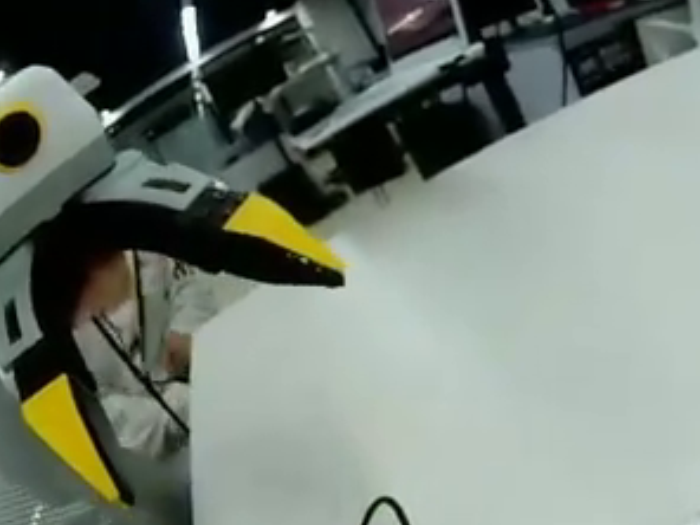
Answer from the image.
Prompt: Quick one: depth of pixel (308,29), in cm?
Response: 475.9 cm

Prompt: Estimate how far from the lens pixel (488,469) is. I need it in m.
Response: 0.177 m

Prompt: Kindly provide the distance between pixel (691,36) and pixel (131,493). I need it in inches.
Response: 73.1 in

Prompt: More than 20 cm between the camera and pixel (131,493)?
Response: no

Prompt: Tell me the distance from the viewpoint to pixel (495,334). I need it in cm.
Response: 25.1 cm

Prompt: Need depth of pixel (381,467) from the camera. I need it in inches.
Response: 8.1 in

